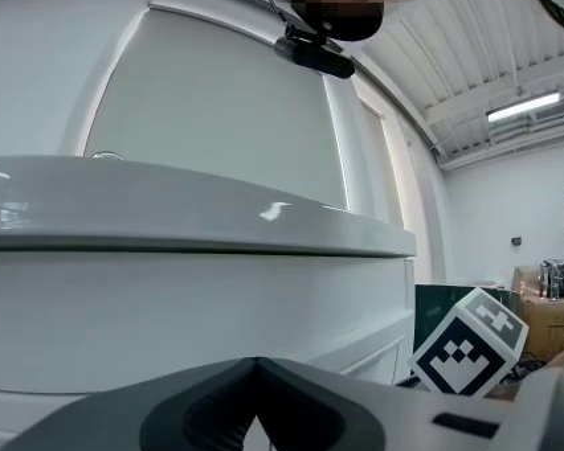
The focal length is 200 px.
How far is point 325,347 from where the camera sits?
179 millimetres

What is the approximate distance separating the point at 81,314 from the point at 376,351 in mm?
316

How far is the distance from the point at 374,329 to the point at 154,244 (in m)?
0.269

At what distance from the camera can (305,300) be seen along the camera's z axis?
180mm

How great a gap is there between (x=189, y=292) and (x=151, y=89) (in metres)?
1.141

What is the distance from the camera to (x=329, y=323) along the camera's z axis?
0.195 meters

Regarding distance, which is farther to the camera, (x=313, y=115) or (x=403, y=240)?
(x=313, y=115)

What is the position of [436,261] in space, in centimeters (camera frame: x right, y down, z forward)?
(208.6, 39.6, 237.6)

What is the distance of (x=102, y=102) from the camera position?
0.641 m

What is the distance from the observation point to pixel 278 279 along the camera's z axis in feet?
0.543

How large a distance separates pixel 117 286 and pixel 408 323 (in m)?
0.413

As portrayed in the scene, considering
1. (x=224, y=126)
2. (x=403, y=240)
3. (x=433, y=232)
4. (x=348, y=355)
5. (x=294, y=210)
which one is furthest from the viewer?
(x=433, y=232)

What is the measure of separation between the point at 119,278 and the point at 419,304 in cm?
59.3

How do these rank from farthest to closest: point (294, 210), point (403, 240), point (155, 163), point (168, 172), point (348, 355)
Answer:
point (155, 163) → point (403, 240) → point (348, 355) → point (294, 210) → point (168, 172)

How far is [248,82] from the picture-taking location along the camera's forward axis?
1.176m

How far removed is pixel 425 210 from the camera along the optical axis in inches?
102.27

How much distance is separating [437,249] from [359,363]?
2.974 meters

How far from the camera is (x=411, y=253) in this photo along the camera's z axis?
0.354 metres

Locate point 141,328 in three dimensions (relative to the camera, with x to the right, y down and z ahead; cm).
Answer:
(-8.6, 6.1, 9.3)

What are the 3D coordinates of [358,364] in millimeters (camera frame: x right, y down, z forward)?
(99, 165, 204)

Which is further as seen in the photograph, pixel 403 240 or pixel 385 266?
pixel 403 240

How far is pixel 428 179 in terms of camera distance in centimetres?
262.9

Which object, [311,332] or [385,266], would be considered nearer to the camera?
[311,332]
